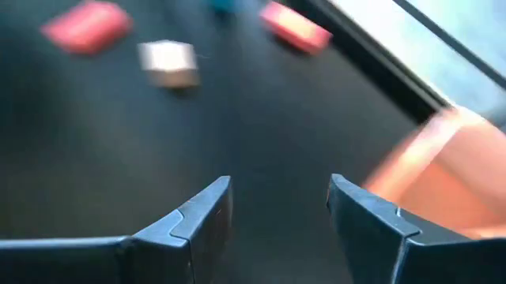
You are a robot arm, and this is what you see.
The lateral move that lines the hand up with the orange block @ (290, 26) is 2.6 centimetres to the right.
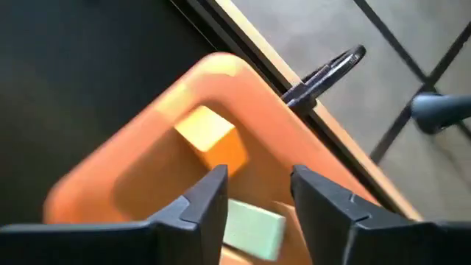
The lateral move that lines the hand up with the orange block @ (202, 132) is 3.1 centimetres to the left.
